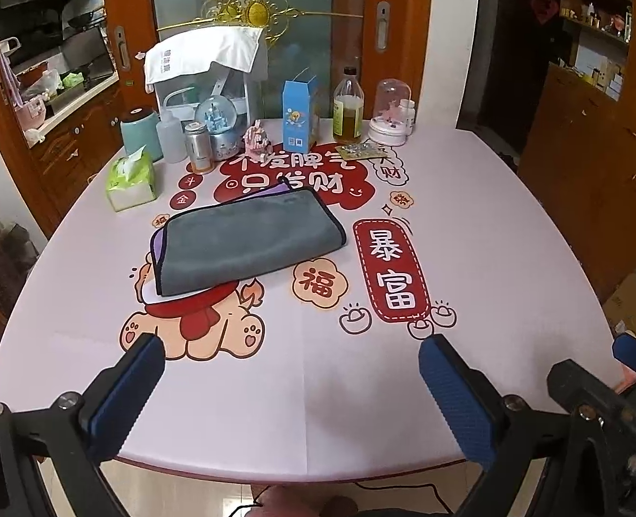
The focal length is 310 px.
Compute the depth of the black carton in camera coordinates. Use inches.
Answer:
Not in view.
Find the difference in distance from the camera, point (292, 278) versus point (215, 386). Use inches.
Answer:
4.7
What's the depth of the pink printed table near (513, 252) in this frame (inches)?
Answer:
20.3
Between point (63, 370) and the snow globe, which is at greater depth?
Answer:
snow globe
